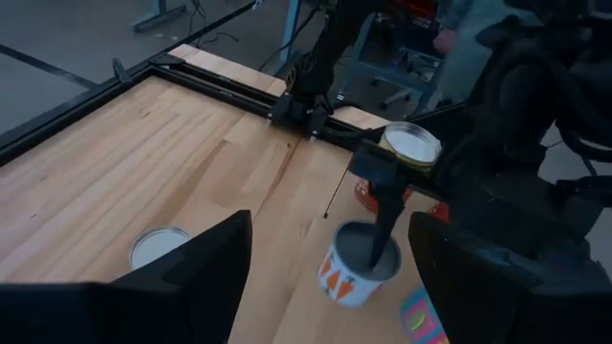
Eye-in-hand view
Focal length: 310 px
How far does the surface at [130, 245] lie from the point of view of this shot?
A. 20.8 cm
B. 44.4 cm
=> B
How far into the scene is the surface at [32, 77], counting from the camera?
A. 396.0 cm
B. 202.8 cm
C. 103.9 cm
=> B
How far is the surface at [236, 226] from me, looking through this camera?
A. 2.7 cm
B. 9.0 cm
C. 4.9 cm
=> B
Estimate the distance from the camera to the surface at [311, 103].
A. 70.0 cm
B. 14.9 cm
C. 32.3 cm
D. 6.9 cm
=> A
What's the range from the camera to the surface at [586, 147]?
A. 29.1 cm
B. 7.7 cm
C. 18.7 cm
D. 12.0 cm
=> C
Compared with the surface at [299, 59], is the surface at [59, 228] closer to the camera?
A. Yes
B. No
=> A
